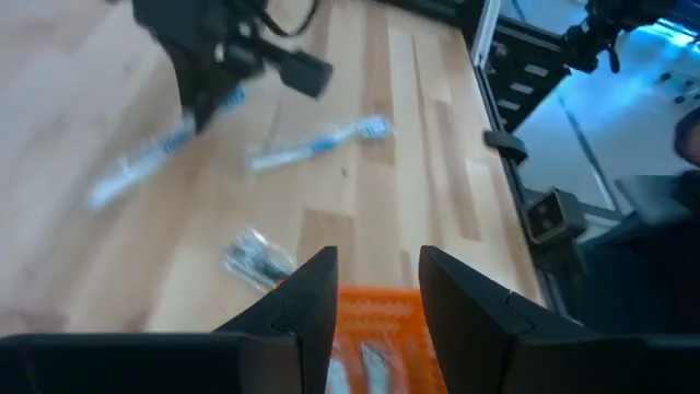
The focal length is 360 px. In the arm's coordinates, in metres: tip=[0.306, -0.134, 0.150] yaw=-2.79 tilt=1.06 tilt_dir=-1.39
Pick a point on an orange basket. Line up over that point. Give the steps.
Orange basket: at (380, 312)
Where the gripper would land: (294, 382)
Offset right in the image ≈ 0.047 m
Offset up in the image ≈ 0.039 m
Image right, in the arm's axes = (cos(yaw), sin(yaw)) = (cos(-2.79), sin(-2.79)) = (-0.939, -0.344)
Image up, in the arm's axes = (-sin(yaw), cos(yaw)) = (0.344, -0.939)
Move = offset right × image right + offset up × image up = 0.047 × (-0.939, -0.344) + 0.039 × (0.344, -0.939) = (-0.031, -0.053) m
Target = tip + move = (0.306, -0.134) + (-0.031, -0.053) = (0.275, -0.187) m
Distance to move = √((-0.031)² + (-0.053)²) = 0.061 m
Lined up before moving (within 0.02 m)? 0.061 ≥ 0.02, so no
